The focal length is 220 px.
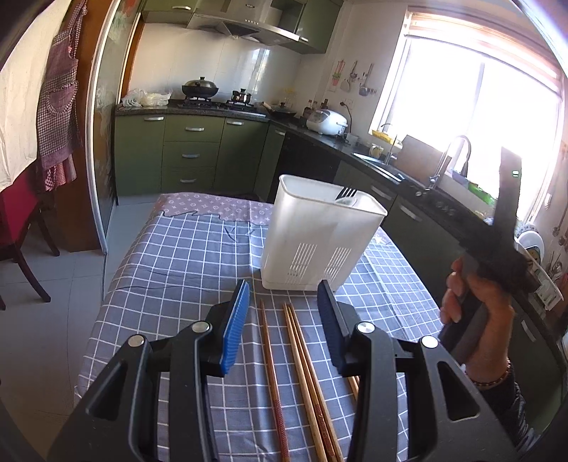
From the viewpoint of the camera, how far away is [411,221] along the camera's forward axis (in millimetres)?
833

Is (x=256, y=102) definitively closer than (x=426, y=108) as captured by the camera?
No

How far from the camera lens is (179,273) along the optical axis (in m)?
0.295

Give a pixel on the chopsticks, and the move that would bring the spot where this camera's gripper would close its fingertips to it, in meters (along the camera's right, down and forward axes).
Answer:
[302,359], offset (0.024, 0.119, 0.103)

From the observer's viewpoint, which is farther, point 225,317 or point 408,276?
point 408,276

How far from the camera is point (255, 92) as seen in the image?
192.7 cm

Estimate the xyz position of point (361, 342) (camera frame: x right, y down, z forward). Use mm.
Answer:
(30, 42, 72)

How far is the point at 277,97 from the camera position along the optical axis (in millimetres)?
2078

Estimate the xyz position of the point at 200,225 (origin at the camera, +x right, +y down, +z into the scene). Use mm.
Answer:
(-159, -13, 401)

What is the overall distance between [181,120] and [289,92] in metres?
1.303

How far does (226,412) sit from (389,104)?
198.5cm

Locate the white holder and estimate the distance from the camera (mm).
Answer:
(320,245), 277 mm

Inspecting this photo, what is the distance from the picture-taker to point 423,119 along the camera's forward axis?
3.943 feet

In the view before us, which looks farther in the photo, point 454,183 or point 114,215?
point 114,215

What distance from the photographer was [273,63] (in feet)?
5.916

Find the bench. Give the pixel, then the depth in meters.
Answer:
(185, 256), 0.327 meters

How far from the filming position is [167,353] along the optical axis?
2.56 inches

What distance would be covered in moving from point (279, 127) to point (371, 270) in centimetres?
148.5

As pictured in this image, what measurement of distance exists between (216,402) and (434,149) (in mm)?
1616

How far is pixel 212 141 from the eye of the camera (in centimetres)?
156.7
